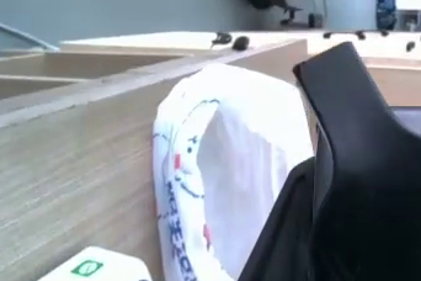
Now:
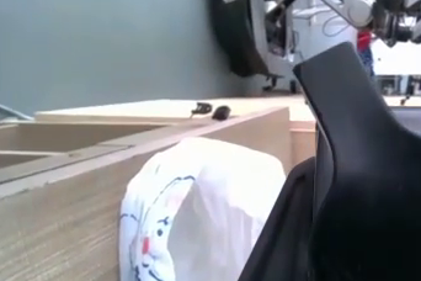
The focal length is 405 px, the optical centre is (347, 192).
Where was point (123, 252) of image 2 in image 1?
[157, 169]
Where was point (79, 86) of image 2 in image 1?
[99, 16]
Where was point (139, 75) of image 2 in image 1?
[157, 6]
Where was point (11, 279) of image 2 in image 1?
[67, 183]
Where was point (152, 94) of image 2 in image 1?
[170, 26]
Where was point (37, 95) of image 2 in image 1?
[59, 25]
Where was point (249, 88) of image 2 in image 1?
[266, 20]
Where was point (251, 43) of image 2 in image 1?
out of view
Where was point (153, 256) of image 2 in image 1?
[184, 171]
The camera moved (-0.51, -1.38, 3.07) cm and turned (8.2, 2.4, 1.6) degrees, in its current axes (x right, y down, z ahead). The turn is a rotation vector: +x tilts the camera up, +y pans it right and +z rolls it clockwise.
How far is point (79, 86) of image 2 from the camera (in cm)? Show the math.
In image 1: (99, 16)
Lens distortion: small
With the camera's turn undone = (99, 16) rotated by (-8.2, -2.4, -1.6) degrees = (84, 85)
Parallax in x = 84 - 79 = 5 px, too small to triangulate
Depth ≈ 114.2 cm
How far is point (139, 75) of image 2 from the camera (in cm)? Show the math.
In image 1: (157, 6)
Lens distortion: small
With the camera's turn undone = (157, 6) rotated by (-8.2, -2.4, -1.6) degrees = (142, 75)
Parallax in x = 142 - 139 = 3 px, too small to triangulate
Depth ≈ 138.4 cm
